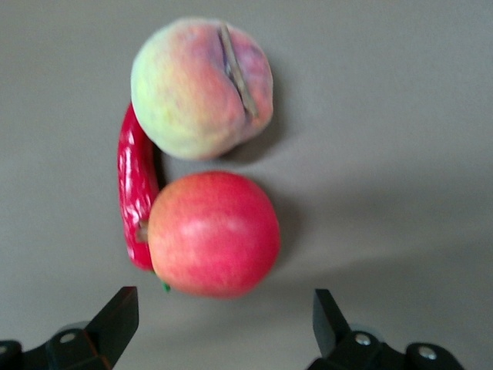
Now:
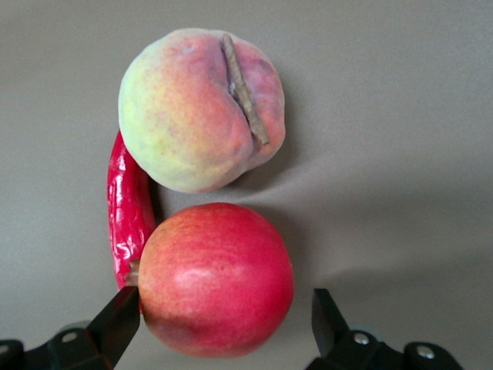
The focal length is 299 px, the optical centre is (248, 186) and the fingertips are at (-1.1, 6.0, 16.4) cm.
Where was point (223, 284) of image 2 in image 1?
[220, 232]
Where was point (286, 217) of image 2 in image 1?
[276, 187]
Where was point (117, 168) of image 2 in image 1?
[126, 140]
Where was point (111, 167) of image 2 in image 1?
[120, 140]
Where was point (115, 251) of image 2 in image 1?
[126, 215]
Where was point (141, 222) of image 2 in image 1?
[148, 189]
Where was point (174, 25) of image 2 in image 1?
[176, 14]
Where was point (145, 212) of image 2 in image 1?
[151, 181]
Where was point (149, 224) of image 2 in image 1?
[154, 192]
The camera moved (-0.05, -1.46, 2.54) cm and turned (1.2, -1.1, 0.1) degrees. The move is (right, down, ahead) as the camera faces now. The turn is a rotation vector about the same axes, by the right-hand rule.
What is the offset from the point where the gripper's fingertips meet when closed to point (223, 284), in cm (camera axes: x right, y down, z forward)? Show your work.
Same point in image 1: (220, 232)
Lens distortion: small
Corrected for the turn = (220, 232) rotated by (-1.2, 1.1, -0.1) degrees = (226, 238)
Disparity in y = 238 - 284 = -46 px
Pixels from centre = 238 - 186 = 52 px
Depth = (focal length * move down - pixels from centre * move ahead) / disparity = (299 * (-1.46) - 52 * 2.54) / (-46) = (-436.54 - 132.08) / (-46) = -568.62 / (-46) = 12.4 cm
Right of the camera = (x - centre x) * depth / focal length = (223 - 248) * 12.4 / 299 = -1.0 cm
Down from the camera = (y - centre y) * depth / focal length = (284 - 186) * 12.4 / 299 = 4.1 cm
From the fingertips = (right, down, depth) - fingertips = (-1.0, 4.1, 12.4) - (-1.1, 6.0, 16.4) = (0.1, -1.9, -4.0) cm
Between the fingers? no
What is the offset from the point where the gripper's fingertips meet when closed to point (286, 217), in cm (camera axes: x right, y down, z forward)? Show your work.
Same point in image 1: (276, 187)
Lens distortion: small
Corrected for the turn = (276, 187) rotated by (-1.2, 1.1, -0.1) degrees = (282, 193)
Disparity in y = 193 - 217 = -24 px
Pixels from centre = 193 - 186 = 7 px
Depth = (focal length * move down - pixels from centre * move ahead) / disparity = (299 * (-1.46) - 7 * 2.54) / (-24) = (-436.54 - 17.78) / (-24) = -454.32 / (-24) = 18.9 cm
Right of the camera = (x - centre x) * depth / focal length = (286 - 248) * 18.9 / 299 = 2.4 cm
Down from the camera = (y - centre y) * depth / focal length = (217 - 186) * 18.9 / 299 = 2.0 cm
From the fingertips = (right, down, depth) - fingertips = (2.4, 2.0, 18.9) - (-1.1, 6.0, 16.4) = (3.5, -4.0, 2.5) cm
Between the fingers? no
